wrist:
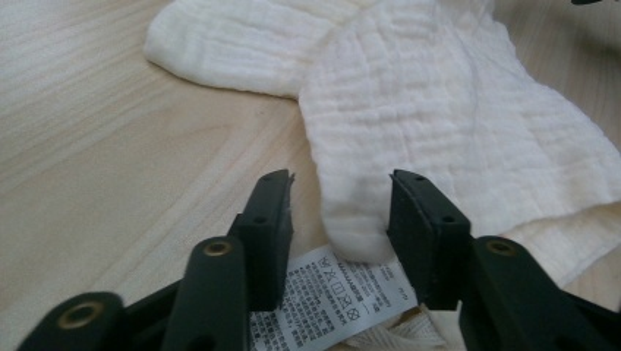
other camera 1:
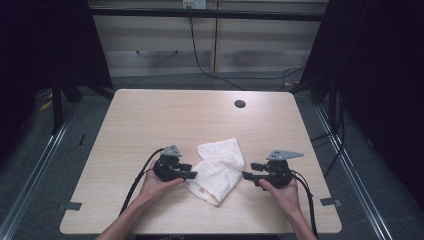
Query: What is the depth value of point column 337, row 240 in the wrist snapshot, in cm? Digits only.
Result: 9.4
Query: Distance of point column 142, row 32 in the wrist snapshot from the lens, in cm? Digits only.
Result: 14.3
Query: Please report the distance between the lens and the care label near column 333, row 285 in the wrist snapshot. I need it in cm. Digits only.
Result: 10.3
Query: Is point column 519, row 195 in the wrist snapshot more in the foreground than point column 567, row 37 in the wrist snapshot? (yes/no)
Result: yes
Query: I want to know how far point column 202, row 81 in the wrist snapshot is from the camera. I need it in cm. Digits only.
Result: 13.5
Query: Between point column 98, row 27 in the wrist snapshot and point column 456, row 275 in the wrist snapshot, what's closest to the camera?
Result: point column 456, row 275 in the wrist snapshot
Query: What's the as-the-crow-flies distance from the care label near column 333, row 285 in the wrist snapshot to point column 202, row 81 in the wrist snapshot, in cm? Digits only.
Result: 9.8
